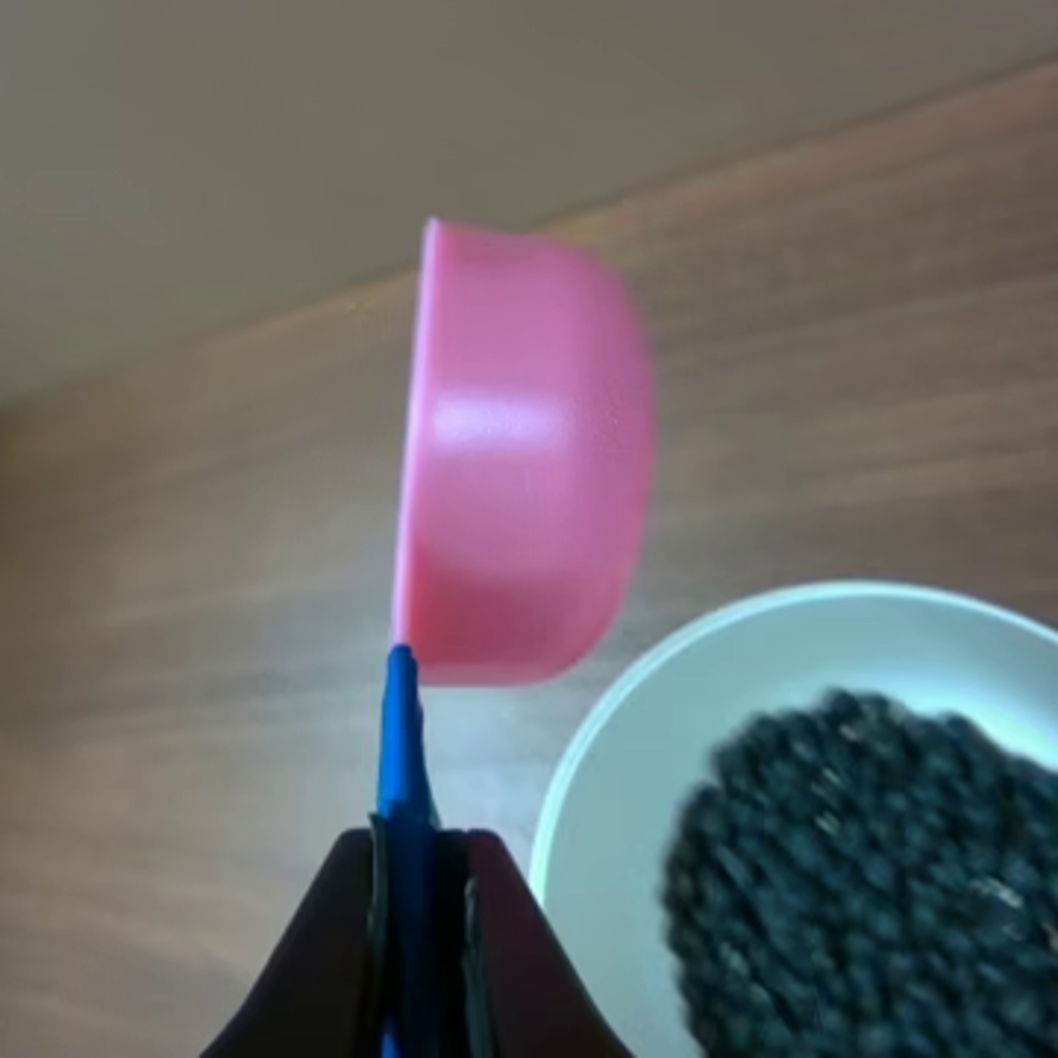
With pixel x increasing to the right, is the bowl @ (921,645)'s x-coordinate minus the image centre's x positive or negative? Positive.
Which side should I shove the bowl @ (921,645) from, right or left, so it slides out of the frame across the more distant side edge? Right.
